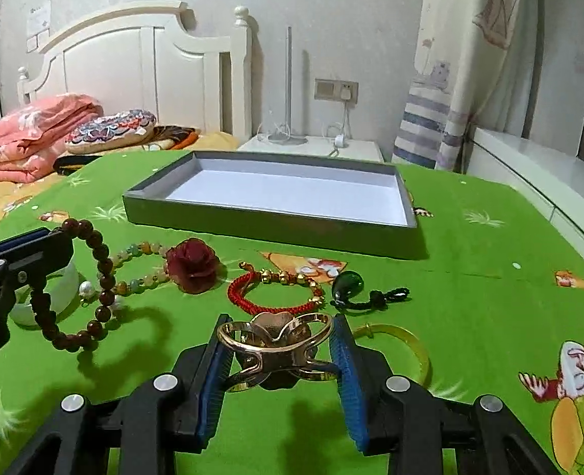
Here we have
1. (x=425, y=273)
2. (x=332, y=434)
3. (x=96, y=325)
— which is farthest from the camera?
(x=425, y=273)

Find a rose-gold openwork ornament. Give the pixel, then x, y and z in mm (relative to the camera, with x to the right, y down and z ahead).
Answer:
(274, 343), at (-5, 35, 99)

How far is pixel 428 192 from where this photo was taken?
40.5 cm

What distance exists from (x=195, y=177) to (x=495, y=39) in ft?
2.43

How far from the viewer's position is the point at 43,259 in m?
0.12

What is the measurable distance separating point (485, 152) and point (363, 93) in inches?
26.87

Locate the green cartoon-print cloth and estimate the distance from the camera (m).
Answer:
(509, 318), 0.201 m

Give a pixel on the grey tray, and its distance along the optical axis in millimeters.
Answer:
(269, 216), 272 millimeters

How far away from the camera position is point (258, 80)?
1194mm

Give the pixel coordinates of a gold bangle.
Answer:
(402,343)

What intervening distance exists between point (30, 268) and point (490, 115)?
0.89 meters

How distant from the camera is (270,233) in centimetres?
28.2

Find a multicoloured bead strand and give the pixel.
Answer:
[142, 267]

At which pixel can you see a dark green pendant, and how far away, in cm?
[348, 287], 22.8 cm

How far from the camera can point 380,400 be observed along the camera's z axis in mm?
70

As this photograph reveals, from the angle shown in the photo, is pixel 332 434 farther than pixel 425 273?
No

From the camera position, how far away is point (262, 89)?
3.974 ft

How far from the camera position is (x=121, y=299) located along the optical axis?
0.21 m

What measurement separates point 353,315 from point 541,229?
335 millimetres

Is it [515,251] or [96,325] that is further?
[515,251]

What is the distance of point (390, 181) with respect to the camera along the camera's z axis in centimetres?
39.9

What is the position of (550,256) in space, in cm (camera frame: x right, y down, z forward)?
(30.2, 1.9, 27.5)

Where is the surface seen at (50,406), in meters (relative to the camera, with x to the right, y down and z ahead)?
(-0.144, 0.100, 0.126)
